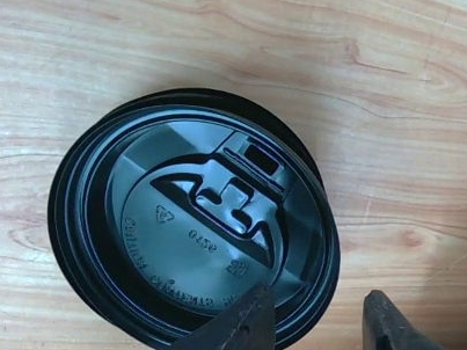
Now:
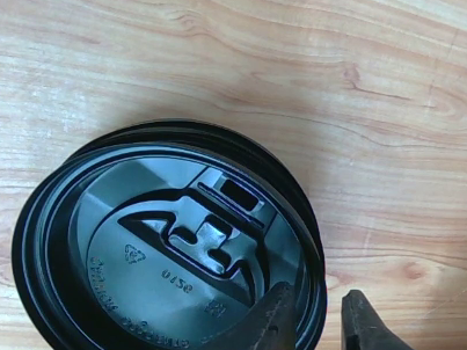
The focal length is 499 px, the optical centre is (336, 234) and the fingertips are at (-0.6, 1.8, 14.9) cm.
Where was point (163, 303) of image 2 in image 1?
[190, 261]
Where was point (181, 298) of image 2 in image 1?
[206, 257]
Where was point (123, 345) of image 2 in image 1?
[153, 303]
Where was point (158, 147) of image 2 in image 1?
[190, 111]
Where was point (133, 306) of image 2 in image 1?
[162, 264]
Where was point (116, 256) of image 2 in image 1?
[148, 216]
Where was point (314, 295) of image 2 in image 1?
[329, 257]
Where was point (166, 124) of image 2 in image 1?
[192, 91]
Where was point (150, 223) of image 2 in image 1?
[179, 184]
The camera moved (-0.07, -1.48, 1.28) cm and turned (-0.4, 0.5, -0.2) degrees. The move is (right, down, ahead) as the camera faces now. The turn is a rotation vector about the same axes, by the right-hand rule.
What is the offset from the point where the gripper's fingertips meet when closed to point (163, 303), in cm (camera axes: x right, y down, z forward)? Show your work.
In image 1: (190, 261)
Lens distortion: small
Without the rotation = (190, 261) rotated by (0.4, -0.5, 0.2) degrees = (185, 257)
Shift in y = 257 - 303 = -46 px
Pixels from centre = 257 - 234 = 23 px
Depth = (focal length · move down - pixels from centre · move ahead) / shift = (499 · (-1.48) - 23 · 1.28) / (-46) = (-738.52 - 29.44) / (-46) = -767.96 / (-46) = 16.7 cm
Right of the camera = (x - centre x) · depth / focal length = (163 - 336) · 16.7 / 499 = -5.8 cm
Down from the camera = (y - centre y) · depth / focal length = (303 - 234) · 16.7 / 499 = 2.3 cm
Offset = (right, down, depth) - fingertips = (-5.8, 2.3, 16.7) - (-0.6, 1.8, 14.9) = (-5.2, 0.5, 1.8) cm
Would closing now pinch that exact spot? no
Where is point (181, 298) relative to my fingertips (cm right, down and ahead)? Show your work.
In image 1: (206, 257)
Lens distortion: small
Without the rotation = (206, 257) rotated by (0.4, -0.5, 0.2) degrees = (201, 253)
Shift in y = 253 - 298 = -45 px
Pixels from centre = 253 - 234 = 19 px
Depth = (focal length · move down - pixels from centre · move ahead) / shift = (499 · (-1.48) - 19 · 1.28) / (-45) = (-738.52 - 24.32) / (-45) = -762.84 / (-45) = 17.0 cm
Right of the camera = (x - centre x) · depth / focal length = (181 - 336) · 17.0 / 499 = -5.3 cm
Down from the camera = (y - centre y) · depth / focal length = (298 - 234) · 17.0 / 499 = 2.2 cm
Offset = (right, down, depth) - fingertips = (-5.3, 2.2, 17.0) - (-0.6, 1.8, 14.9) = (-4.7, 0.4, 2.1) cm
Would closing now pinch that exact spot? maybe
